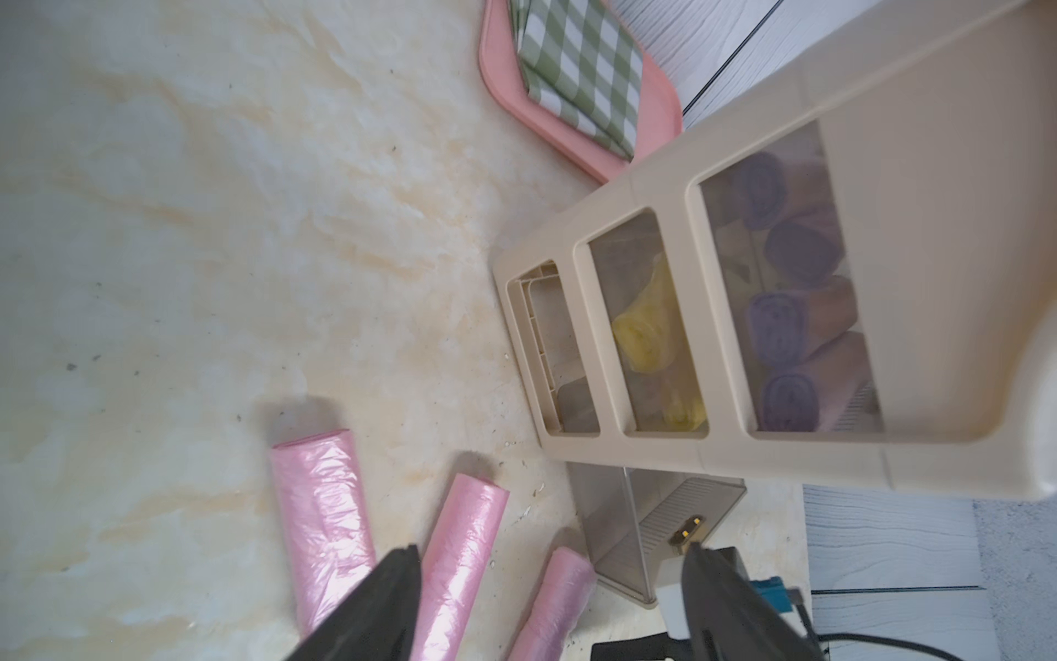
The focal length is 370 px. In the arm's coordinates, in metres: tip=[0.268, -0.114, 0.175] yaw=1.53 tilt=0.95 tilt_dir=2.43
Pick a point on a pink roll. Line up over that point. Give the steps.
Pink roll: pixel (314, 464)
Where the gripper would land: (370, 498)
Error right in the picture ≈ -0.029 m
Error up in the picture ≈ 0.017 m
Picture right, in the arm's axes = (cos(yaw), sin(yaw)) = (cos(1.53), sin(1.53)) = (0.041, 0.999)
Picture up, in the arm's axes = (-sin(yaw), cos(yaw)) = (-0.999, 0.041)
Move = error right × picture right + error up × picture up = -0.029 × (0.041, 0.999) + 0.017 × (-0.999, 0.041) = (-0.018, -0.028) m
Target = tip + move = (0.268, -0.114) + (-0.018, -0.028) = (0.250, -0.142) m
Length of the move = √((-0.018)² + (-0.028)²) = 0.033 m
Lined up to begin with (within 0.02 m)? 0.033 ≥ 0.02, so no
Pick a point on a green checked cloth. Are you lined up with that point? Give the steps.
Green checked cloth: pixel (578, 51)
Where the gripper would land: (370, 498)
Error right in the picture ≈ 0.161 m
Error up in the picture ≈ 0.388 m
Picture right, in the arm's axes = (cos(yaw), sin(yaw)) = (cos(1.53), sin(1.53)) = (0.041, 0.999)
Picture up, in the arm's axes = (-sin(yaw), cos(yaw)) = (-0.999, 0.041)
Move = error right × picture right + error up × picture up = 0.161 × (0.041, 0.999) + 0.388 × (-0.999, 0.041) = (-0.381, 0.177) m
Target = tip + move = (0.268, -0.114) + (-0.381, 0.177) = (-0.113, 0.063) m
Length of the move = √((-0.381)² + 0.177²) = 0.420 m
Lined up (within 0.02 m)? 0.420 ≥ 0.02, so no
